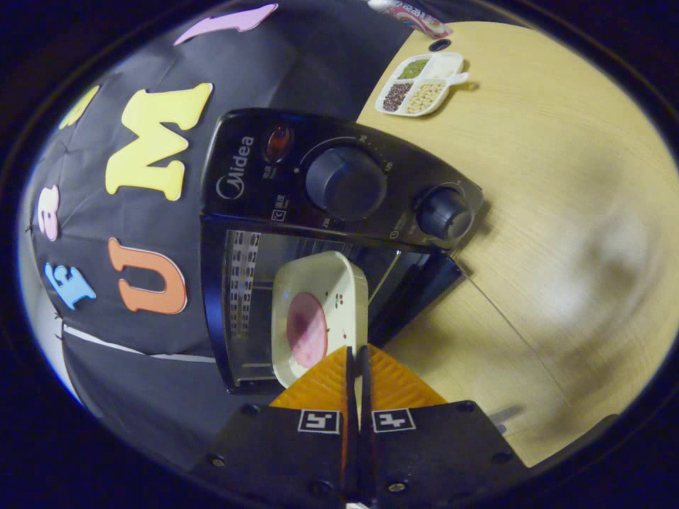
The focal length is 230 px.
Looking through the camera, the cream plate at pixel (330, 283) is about 15.9 cm away.
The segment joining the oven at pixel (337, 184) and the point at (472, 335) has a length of 17.6 cm.
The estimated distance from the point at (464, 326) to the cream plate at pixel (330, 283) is 12.6 cm.
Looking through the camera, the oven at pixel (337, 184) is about 8.2 cm away.
